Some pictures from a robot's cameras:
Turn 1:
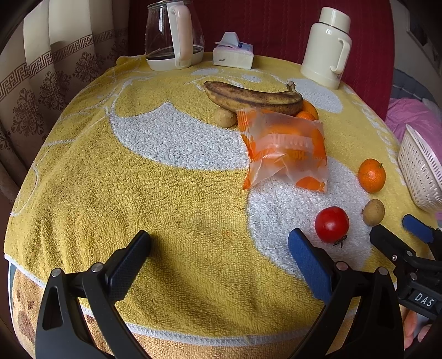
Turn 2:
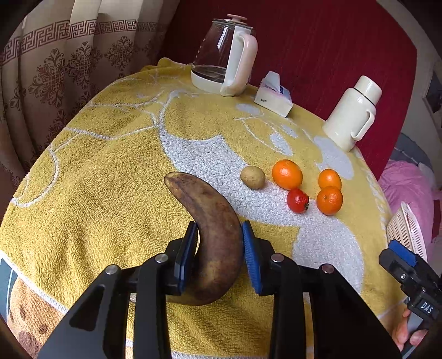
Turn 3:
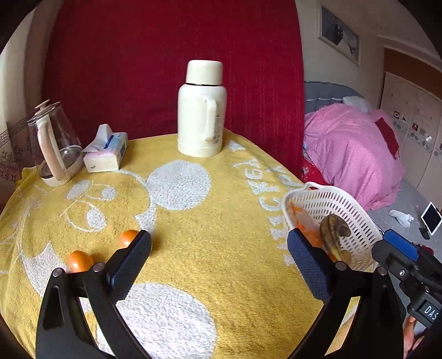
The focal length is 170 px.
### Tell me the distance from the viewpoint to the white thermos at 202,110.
Approximately 0.358 meters.

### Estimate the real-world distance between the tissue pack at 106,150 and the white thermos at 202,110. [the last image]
Approximately 0.245 meters.

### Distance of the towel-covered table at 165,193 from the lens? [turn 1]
Approximately 0.137 meters.

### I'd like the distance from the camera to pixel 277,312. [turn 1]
Approximately 0.081 meters.

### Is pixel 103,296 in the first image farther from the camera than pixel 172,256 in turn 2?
No.

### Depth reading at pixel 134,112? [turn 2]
Approximately 0.227 meters.

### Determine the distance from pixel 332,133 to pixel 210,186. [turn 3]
Approximately 1.145 meters.

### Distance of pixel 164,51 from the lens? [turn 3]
Approximately 0.667 meters.

